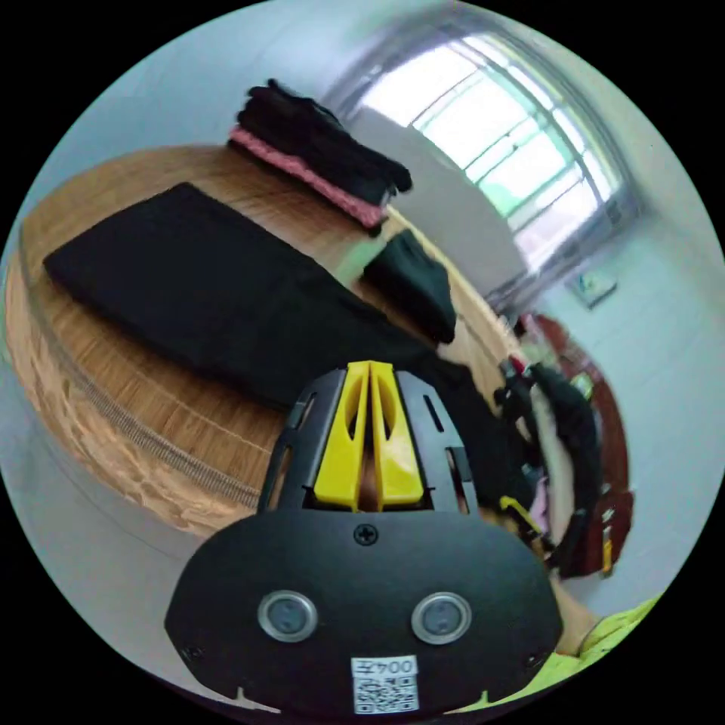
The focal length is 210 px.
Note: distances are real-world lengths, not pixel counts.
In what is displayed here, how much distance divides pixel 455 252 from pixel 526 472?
302.5 cm

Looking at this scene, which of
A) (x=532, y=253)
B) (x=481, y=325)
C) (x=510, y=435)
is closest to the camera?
(x=510, y=435)

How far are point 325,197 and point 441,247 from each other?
8.558 feet

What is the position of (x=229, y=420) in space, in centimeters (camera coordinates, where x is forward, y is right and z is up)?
(20.4, -15.0, -5.6)

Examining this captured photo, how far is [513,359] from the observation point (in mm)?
1340

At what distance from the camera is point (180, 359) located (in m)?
0.188

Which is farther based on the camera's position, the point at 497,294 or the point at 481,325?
the point at 497,294

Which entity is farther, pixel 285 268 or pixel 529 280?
pixel 529 280

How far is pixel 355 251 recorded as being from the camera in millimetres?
614

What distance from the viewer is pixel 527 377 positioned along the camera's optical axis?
1114 millimetres

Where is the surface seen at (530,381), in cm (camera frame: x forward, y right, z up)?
(107.7, 102.3, -7.5)

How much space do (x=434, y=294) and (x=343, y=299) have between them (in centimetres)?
33.7

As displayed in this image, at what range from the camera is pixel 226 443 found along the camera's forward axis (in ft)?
0.628

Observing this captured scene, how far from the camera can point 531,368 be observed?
1.104m

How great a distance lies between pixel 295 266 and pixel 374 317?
0.668 ft

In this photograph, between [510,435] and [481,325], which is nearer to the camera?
[510,435]

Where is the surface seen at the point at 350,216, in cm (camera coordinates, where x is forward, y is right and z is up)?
(77.1, -5.8, 65.1)

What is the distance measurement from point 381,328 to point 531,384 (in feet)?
3.808

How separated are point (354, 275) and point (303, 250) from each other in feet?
0.502

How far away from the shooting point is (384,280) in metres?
0.545

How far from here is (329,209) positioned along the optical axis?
673 millimetres

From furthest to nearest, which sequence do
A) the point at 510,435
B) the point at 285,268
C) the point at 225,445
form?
the point at 510,435
the point at 285,268
the point at 225,445

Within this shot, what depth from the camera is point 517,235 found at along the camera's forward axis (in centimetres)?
229.8
